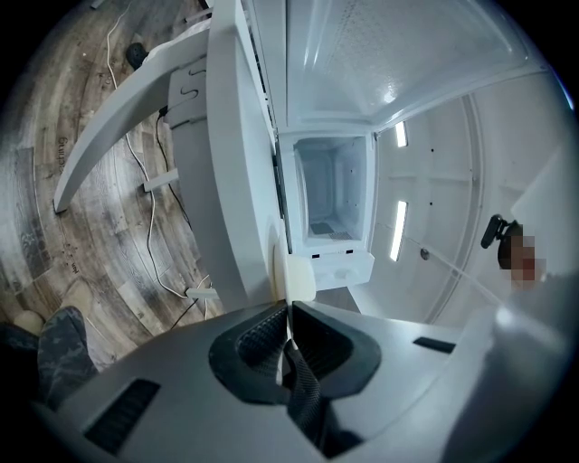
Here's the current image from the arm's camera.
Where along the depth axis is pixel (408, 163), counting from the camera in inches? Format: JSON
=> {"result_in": 100.1}
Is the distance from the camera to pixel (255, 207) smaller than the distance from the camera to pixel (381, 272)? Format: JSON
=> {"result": true}
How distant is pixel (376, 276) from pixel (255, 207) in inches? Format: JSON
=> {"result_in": 164.1}
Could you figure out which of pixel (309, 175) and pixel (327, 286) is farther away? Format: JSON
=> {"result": "pixel (309, 175)"}
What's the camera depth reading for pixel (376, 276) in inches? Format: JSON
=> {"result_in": 128.9}
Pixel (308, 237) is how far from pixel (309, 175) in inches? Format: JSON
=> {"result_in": 10.6}
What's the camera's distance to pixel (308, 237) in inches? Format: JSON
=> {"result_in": 16.8}
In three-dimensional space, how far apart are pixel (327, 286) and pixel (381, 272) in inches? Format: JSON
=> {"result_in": 156.5}
